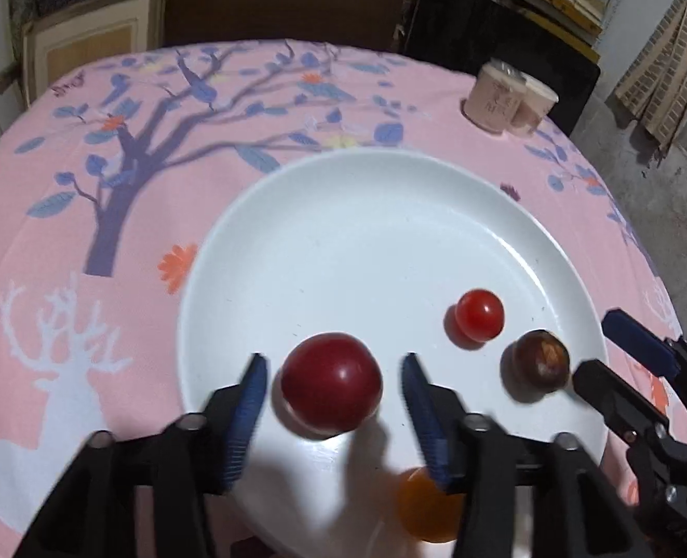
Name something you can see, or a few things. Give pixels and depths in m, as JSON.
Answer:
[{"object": "white plate", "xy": [338, 210], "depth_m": 0.197}, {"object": "dark red plum", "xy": [331, 388], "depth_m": 0.107}]

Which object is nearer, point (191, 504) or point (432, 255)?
point (191, 504)

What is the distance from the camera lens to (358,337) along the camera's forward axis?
0.16 metres

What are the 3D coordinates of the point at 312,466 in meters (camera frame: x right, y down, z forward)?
(-0.013, 0.082, 0.123)

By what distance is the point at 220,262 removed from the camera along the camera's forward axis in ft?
0.46

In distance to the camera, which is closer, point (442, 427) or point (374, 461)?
point (442, 427)

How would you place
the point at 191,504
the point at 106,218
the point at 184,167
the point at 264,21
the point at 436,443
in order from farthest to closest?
the point at 264,21
the point at 184,167
the point at 106,218
the point at 436,443
the point at 191,504

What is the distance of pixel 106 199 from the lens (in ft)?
0.59

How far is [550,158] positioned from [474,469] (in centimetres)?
46.2

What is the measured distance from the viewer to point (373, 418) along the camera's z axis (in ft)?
0.47

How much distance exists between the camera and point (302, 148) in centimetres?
24.7

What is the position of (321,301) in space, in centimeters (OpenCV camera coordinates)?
(-1.2, 1.2, 17.1)

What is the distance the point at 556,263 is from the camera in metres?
0.20

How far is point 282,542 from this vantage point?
8.1cm

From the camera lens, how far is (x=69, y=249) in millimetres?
152

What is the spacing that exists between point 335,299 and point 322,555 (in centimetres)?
12.7

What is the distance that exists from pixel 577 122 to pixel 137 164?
73.75 inches

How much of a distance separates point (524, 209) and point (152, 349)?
0.864 feet
